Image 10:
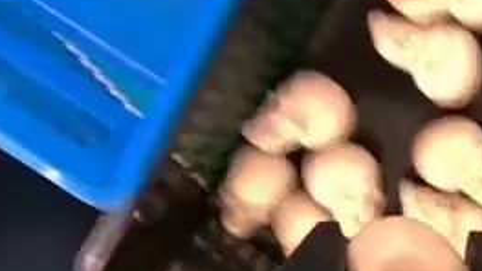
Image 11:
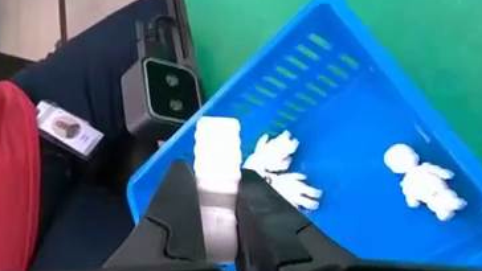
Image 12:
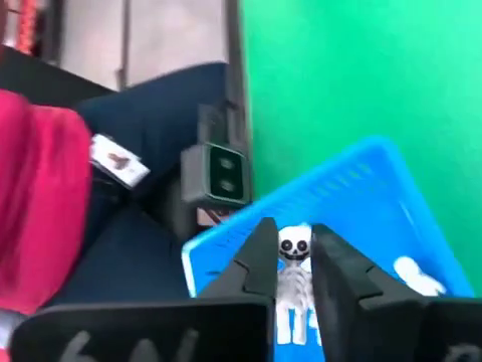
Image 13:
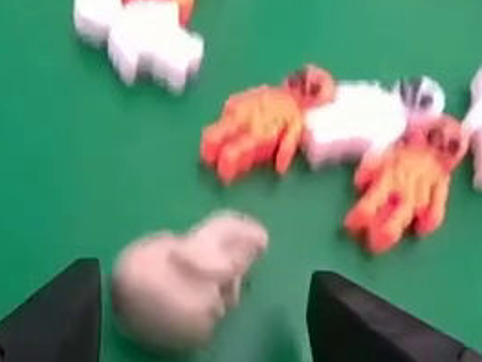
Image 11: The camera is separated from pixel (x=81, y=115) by 23.3 in.
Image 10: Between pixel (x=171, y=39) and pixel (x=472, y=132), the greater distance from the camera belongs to pixel (x=171, y=39).
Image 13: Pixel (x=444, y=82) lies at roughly 6.6 in from the camera.
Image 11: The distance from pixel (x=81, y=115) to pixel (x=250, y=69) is 18.0 in.
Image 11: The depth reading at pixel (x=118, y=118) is 23.7 in.
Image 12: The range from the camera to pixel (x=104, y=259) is 21.5 in.
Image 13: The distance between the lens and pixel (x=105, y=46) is 6.1 in.
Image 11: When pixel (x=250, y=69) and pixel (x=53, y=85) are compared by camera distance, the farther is pixel (x=53, y=85).
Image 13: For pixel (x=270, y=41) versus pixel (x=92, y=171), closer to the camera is pixel (x=92, y=171).
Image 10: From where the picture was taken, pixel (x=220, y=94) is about 6.2 in away.
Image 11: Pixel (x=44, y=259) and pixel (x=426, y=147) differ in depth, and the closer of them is pixel (x=426, y=147).
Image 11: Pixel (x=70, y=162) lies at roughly 23.0 in from the camera.
